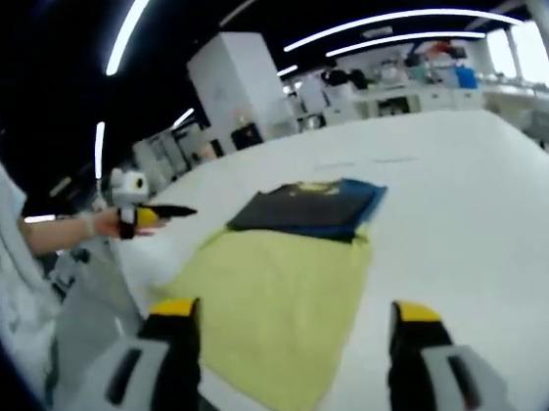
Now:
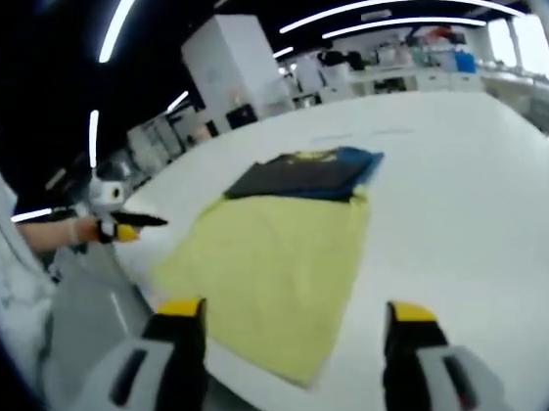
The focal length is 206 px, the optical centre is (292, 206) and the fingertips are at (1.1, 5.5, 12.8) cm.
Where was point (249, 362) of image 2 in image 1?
[245, 394]
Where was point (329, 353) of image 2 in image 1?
[328, 389]
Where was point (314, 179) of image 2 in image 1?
[316, 215]
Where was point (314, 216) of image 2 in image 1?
[316, 255]
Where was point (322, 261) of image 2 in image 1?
[322, 303]
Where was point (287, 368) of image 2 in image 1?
[285, 405]
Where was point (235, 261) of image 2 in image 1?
[236, 296]
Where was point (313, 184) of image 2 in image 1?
[315, 221]
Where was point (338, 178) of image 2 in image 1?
[340, 215]
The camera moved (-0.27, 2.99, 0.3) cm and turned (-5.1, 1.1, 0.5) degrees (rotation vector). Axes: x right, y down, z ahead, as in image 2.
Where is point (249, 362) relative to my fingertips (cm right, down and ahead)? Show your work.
Match in image 1: (245, 394)
Lens distortion: too large to triangulate
Depth by eye ≈ 15.0 cm
Right of the camera ≈ -4.1 cm
Down from the camera ≈ 14.8 cm
From the fingertips = (right, down, depth) - fingertips = (-4.1, 14.8, 15.0) - (1.1, 5.5, 12.8) = (-5.2, 9.3, 2.2) cm
Is that point where the fingertips would close? no
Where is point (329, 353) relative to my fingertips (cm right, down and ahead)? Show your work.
Match in image 1: (328, 389)
Lens distortion: too large to triangulate
Depth by eye ≈ 13.8 cm
Right of the camera ≈ 3.1 cm
Down from the camera ≈ 12.4 cm
From the fingertips = (right, down, depth) - fingertips = (3.1, 12.4, 13.8) - (1.1, 5.5, 12.8) = (2.0, 6.9, 1.0) cm
Is that point where the fingertips would close? no
